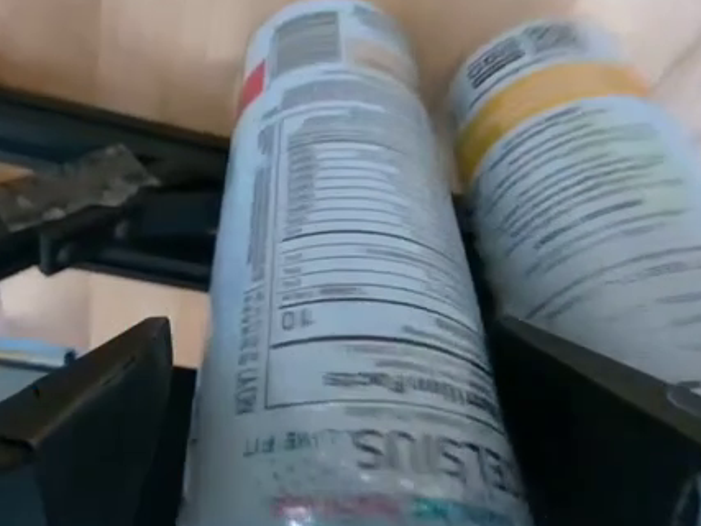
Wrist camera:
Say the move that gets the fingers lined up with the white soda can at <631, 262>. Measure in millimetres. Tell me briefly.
You'd go 62mm to the right and 18mm up.
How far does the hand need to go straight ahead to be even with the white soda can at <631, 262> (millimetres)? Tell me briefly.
I'd say 6mm.
